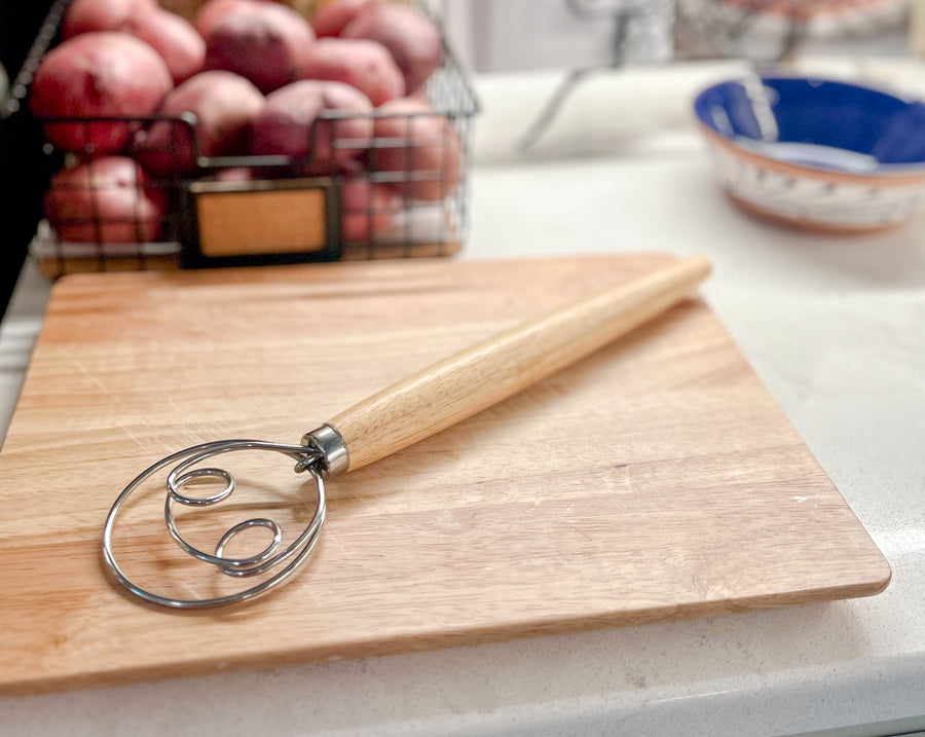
How far is the basket label holder located at (259,222) away from the wooden handle located at (507,364)?
A. 185 millimeters
B. 85 millimeters
C. 405 millimeters
Answer: A
What distance separates the basket label holder located at (259,222) from the camera?
A. 514 millimeters
B. 808 millimeters
C. 327 millimeters
Answer: B
Where along the depth axis is the wooden handle located at (507,364), counting from the camera?
A. 425 millimeters
B. 709 millimeters
Answer: B
So how far is the surface at (608,421) from the red potato located at (98,89)?
A. 156 millimeters
B. 326 millimeters
Answer: B
Is the surface at (513,564) nearer the camera than the surface at (593,335), or is it the reverse?
A. the surface at (593,335)
B. the surface at (513,564)
Answer: B
How far does the red potato located at (98,89) lie from the point of view of this shot?
A. 1595 millimeters
B. 778 millimeters
Answer: B
the camera and the surface at (608,421) more than 310 millimeters apart?
A. No
B. Yes
Answer: B
what depth is the surface at (857,618) at
A. 649 millimeters
B. 110 millimeters
C. 359 millimeters
D. 198 millimeters
Answer: A
